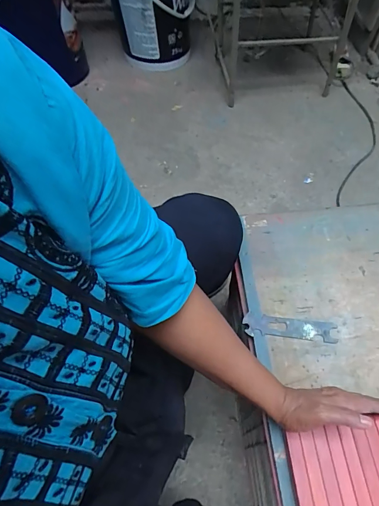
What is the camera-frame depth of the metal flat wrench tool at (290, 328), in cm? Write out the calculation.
Edge pixels: (243, 326), (337, 338)
Actual size parallel to the image plane ≈ 13.9 cm
Size in pixels = √((337 - 243)² + (338 - 326)²) = 95 px
Focal length ≈ 340 px
Distance = focal length × actual size / size in pixels = 340 × 13.9 / 95 = 49.7 cm
